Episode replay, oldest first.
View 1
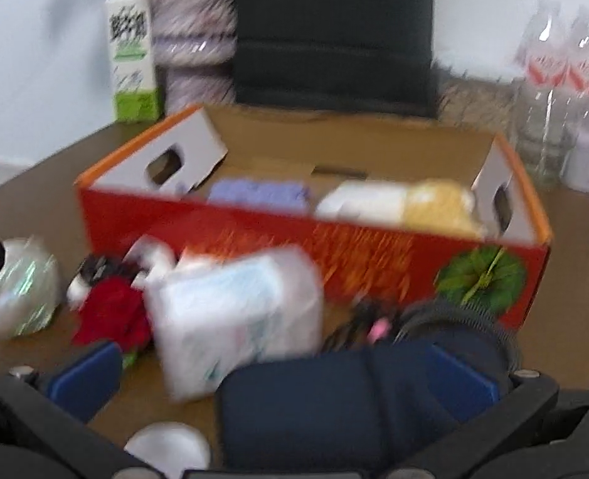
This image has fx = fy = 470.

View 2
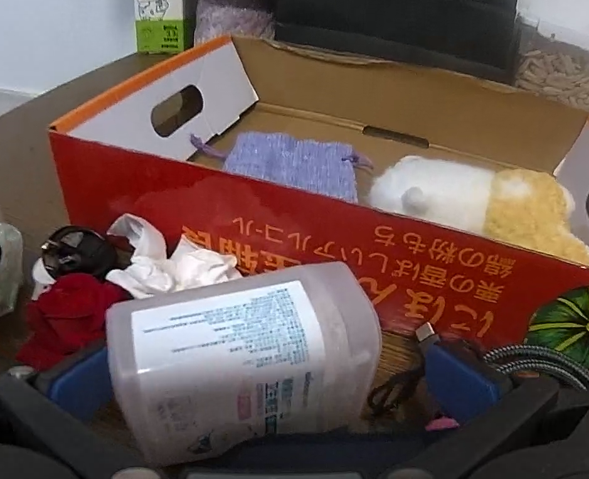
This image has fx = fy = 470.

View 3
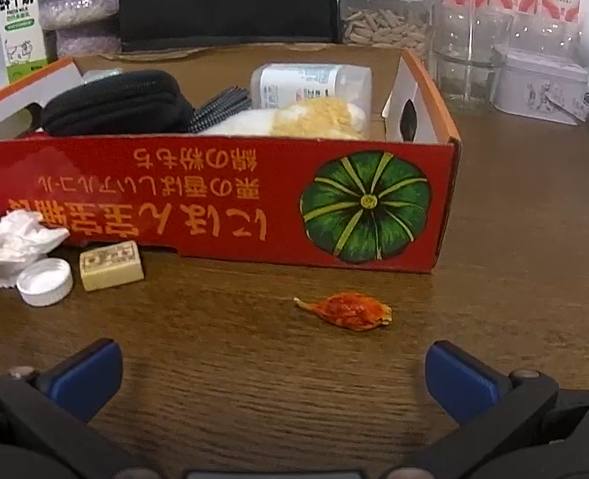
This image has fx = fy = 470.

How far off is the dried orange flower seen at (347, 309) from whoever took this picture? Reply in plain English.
I'd estimate 198 millimeters.
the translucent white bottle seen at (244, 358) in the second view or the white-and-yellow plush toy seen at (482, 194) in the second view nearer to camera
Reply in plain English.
The translucent white bottle is in front.
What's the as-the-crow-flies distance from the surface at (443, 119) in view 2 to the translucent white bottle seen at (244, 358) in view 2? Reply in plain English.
Roughly 315 millimeters.
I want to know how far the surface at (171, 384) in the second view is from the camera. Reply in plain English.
It's 127 millimeters away.
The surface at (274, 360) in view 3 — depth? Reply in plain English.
The surface at (274, 360) in view 3 sits about 186 millimeters away.
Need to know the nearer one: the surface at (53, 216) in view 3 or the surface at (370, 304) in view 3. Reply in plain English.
The nearer one is the surface at (370, 304) in view 3.
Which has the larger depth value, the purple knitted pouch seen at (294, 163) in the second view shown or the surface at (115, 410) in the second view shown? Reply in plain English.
That would be the purple knitted pouch seen at (294, 163) in the second view shown.
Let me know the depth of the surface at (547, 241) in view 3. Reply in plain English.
Approximately 256 millimeters.
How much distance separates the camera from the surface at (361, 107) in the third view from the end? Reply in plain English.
Approximately 574 millimeters.
